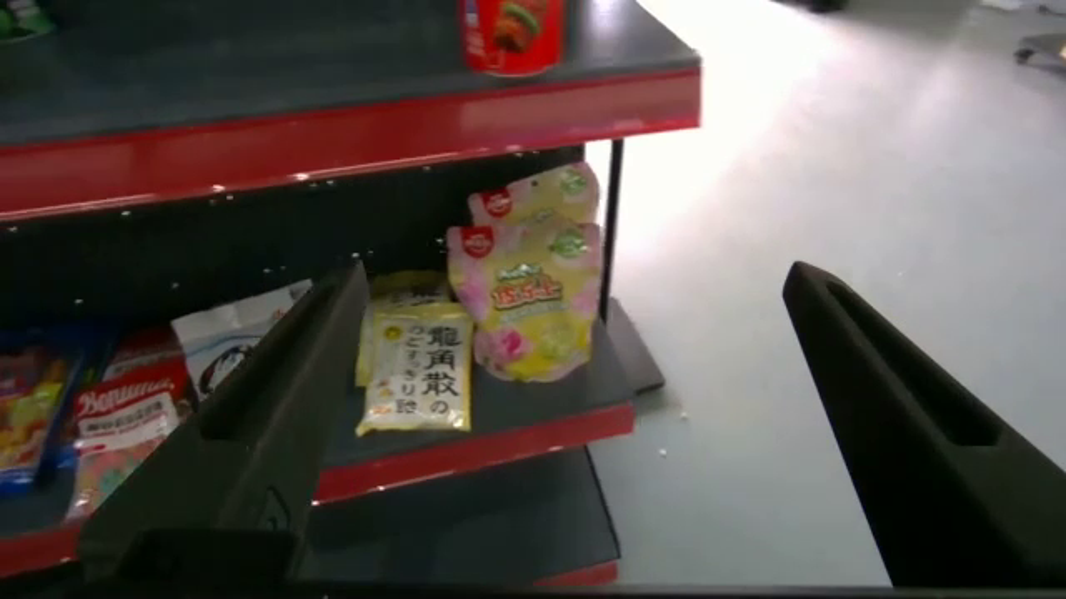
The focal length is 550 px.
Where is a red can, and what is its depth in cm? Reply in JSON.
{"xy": [512, 27], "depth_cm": 32.9}
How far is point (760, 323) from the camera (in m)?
1.46
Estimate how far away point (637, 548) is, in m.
1.07
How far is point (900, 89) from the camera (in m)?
2.35
